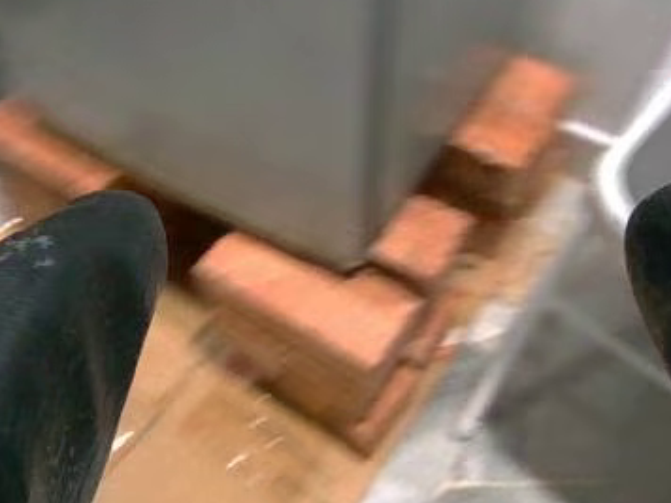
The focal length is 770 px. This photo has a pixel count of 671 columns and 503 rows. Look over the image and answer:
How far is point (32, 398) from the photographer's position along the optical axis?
0.211 feet

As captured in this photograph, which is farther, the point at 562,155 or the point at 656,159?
the point at 562,155

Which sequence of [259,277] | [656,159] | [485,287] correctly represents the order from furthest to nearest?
[485,287], [259,277], [656,159]

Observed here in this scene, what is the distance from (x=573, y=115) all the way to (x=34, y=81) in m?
0.665

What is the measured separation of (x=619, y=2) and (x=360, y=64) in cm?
49.1

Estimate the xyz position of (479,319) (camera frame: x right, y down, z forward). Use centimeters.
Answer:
(17.5, 8.1, 92.7)

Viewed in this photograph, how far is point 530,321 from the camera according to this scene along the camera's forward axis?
0.799 m

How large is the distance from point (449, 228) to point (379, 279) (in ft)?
0.312

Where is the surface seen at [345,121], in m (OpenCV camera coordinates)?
(0.008, -0.098, 0.571)

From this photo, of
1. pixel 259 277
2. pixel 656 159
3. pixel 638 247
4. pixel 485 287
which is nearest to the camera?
pixel 638 247

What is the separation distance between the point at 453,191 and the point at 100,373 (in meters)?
0.842

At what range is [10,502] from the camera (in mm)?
63

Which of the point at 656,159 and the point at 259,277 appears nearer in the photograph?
the point at 656,159

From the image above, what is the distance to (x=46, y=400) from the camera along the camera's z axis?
66 mm

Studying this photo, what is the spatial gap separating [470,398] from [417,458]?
0.301ft

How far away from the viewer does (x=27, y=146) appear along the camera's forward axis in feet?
2.828

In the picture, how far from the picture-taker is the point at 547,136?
900 millimetres

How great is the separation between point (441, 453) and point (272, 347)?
0.736 ft

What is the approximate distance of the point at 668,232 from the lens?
3.58 inches

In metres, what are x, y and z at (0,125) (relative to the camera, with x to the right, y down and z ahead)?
(-0.386, -0.146, 0.877)

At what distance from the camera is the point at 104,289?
0.258ft

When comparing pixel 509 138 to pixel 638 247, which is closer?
pixel 638 247

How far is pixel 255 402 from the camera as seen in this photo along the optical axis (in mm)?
864
